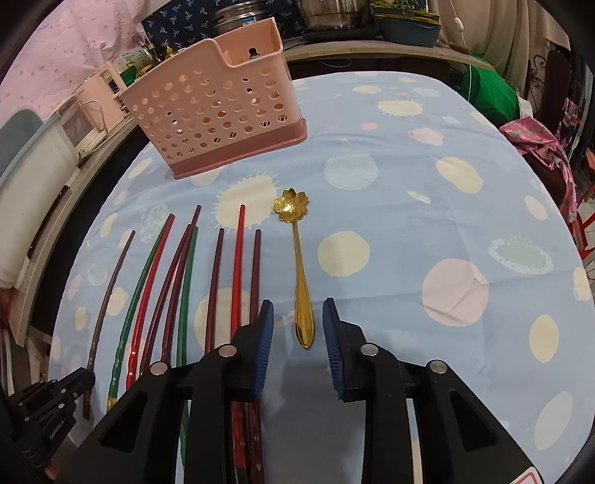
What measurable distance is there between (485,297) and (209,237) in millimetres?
218

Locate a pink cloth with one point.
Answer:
(536, 138)

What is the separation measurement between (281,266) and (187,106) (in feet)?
0.627

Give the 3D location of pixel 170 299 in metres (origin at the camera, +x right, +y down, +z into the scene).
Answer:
(-0.103, 0.039, 0.163)

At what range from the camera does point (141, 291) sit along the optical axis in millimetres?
182

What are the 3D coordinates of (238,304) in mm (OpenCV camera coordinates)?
(-41, 36, 149)

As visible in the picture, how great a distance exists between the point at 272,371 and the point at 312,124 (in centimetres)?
26.0

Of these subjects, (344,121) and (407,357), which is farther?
(344,121)

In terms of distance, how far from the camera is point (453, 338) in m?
0.105

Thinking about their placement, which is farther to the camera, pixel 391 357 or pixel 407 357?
pixel 407 357

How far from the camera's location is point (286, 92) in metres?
0.191

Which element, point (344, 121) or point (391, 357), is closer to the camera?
point (391, 357)

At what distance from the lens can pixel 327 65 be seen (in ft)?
1.804

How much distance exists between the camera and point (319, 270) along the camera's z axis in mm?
150

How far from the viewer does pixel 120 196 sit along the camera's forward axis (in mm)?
305

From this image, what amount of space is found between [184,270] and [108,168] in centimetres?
63.9

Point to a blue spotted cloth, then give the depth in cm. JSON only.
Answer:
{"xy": [428, 223], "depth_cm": 14.7}

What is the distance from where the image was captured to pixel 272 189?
0.661 feet

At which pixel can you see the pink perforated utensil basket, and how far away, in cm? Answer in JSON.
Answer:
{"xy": [219, 108], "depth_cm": 19.2}

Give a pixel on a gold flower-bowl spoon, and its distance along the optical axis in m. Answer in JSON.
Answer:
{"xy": [299, 276], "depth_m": 0.151}

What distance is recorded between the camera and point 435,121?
0.704ft
